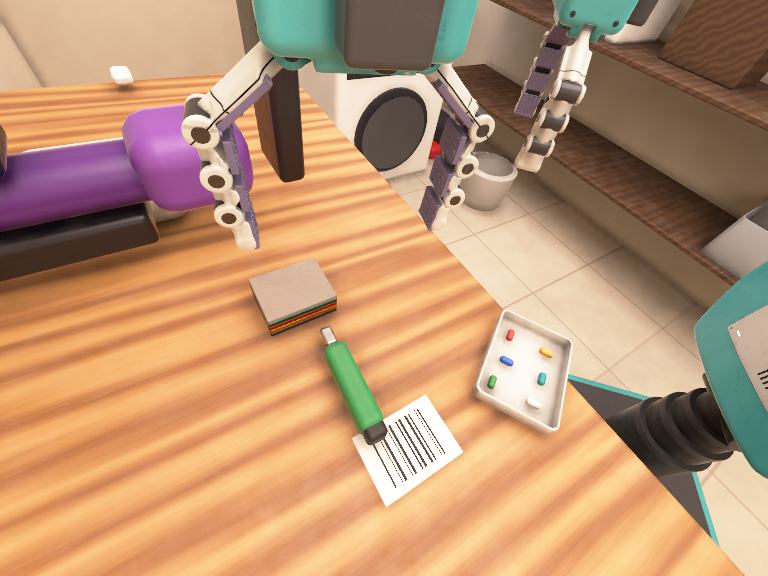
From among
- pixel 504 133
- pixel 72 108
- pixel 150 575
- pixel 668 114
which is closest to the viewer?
pixel 150 575

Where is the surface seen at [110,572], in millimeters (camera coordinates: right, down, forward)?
(-247, 257, 300)

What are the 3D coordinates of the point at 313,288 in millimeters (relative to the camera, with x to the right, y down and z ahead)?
(-100, 1, 471)

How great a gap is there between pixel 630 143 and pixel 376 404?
82.34 inches

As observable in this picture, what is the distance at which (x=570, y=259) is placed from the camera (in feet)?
5.977

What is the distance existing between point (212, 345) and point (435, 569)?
36.4 cm

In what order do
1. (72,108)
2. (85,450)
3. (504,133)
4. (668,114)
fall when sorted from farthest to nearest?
(504,133) > (668,114) > (72,108) > (85,450)

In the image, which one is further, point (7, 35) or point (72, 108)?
point (7, 35)

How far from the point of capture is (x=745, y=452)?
0.535 meters

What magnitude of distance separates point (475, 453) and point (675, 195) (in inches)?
71.61

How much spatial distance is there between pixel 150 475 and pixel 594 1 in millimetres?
587

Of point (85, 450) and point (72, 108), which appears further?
point (72, 108)

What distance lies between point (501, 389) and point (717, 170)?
6.026 feet

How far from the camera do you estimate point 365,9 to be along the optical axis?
100mm

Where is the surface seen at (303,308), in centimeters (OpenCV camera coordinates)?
(-10.9, 2.8, 45.0)

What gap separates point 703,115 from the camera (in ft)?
4.865

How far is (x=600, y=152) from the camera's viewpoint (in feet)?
5.664

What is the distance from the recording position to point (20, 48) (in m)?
1.503

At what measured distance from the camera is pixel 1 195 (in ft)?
1.153

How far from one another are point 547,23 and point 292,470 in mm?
1943

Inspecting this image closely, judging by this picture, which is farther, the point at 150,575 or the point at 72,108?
the point at 72,108

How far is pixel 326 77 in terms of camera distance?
1505mm

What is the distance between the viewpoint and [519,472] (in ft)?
1.299
